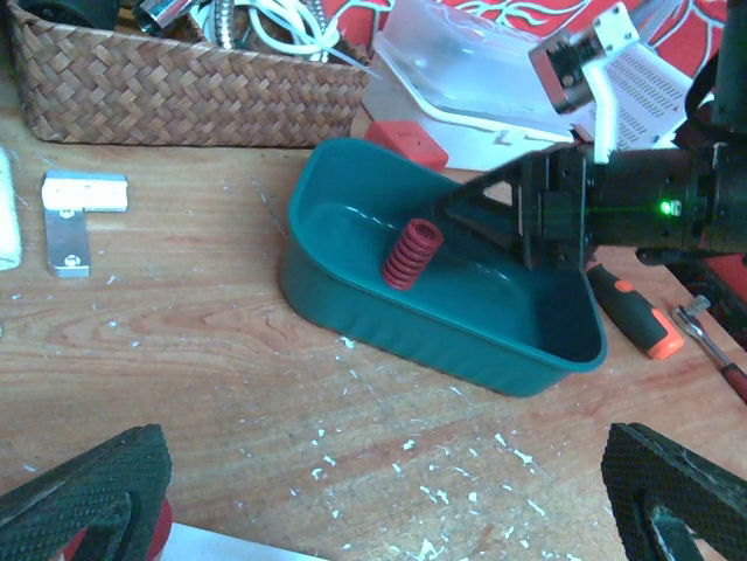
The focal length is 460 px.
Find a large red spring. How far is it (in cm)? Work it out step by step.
Position in the image: (421, 239)
Edge pixels: (396, 245), (426, 263)
Size in pixels = sqrt((426 - 396)^2 + (263 - 245)^2) = 35 px
Real size ≈ 2.6 cm
Depth = focal length * real size / size in pixels = 460 * 2.6 / 35 = 34.2 cm
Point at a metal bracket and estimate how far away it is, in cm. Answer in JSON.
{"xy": [71, 193], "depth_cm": 28.0}
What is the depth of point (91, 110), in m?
0.308
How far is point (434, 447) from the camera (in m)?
0.288
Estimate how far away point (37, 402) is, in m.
0.212
